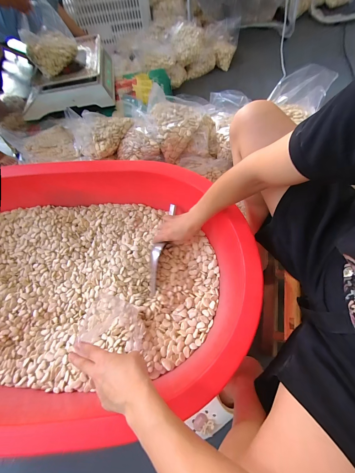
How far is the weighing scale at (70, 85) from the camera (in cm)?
81.9
